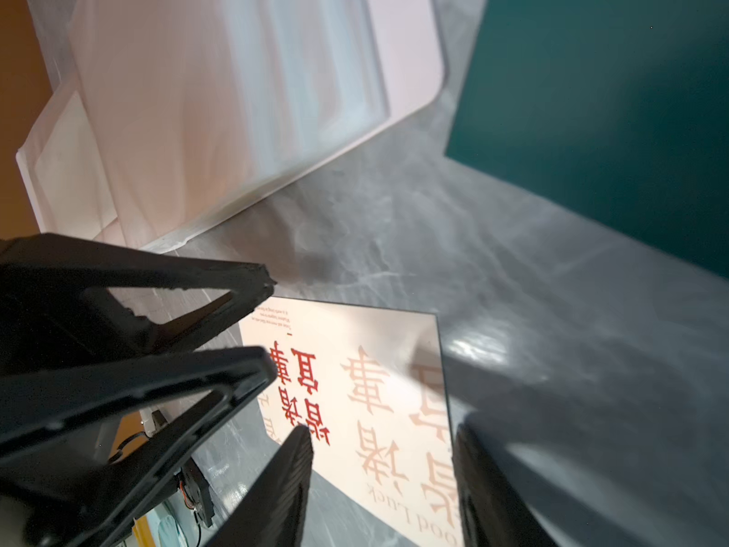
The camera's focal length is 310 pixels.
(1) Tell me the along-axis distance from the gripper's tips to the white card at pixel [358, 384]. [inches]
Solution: 1.2
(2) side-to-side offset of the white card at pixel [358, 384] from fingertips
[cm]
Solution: 1.0 left
